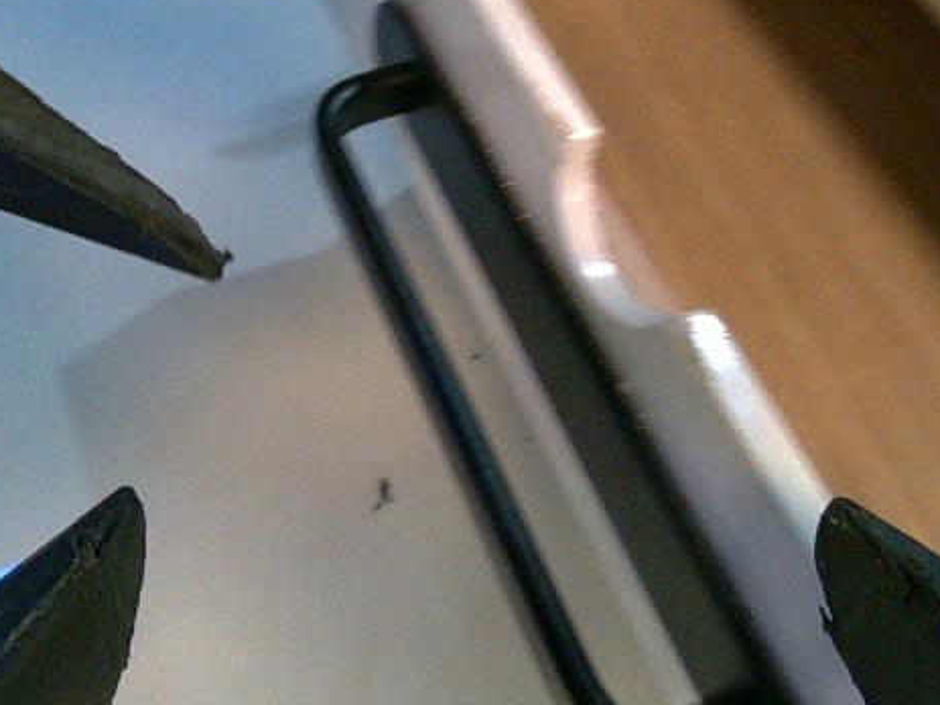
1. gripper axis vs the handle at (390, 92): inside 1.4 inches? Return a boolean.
true
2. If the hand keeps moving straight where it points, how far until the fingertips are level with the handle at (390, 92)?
approx. 134 millimeters
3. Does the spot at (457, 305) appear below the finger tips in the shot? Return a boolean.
false
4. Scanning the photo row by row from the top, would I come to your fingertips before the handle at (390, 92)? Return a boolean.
false
